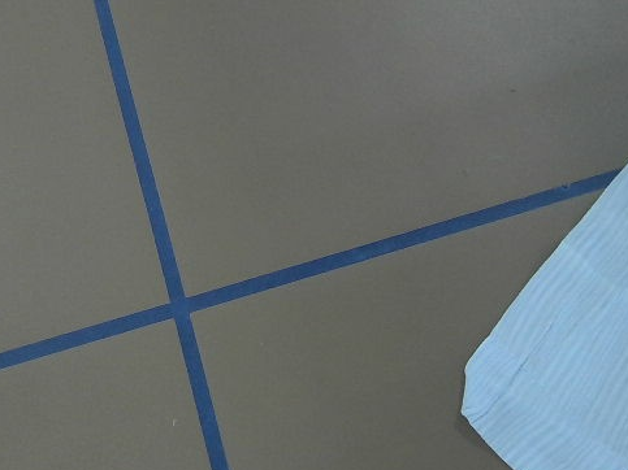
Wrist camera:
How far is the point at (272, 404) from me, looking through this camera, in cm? 36.7
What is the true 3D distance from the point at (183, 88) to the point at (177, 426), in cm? 22.6
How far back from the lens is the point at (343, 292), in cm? 38.6
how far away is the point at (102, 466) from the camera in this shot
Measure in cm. 35.5
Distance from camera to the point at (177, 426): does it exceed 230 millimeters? Yes.
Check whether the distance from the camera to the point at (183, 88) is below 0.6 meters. Yes.
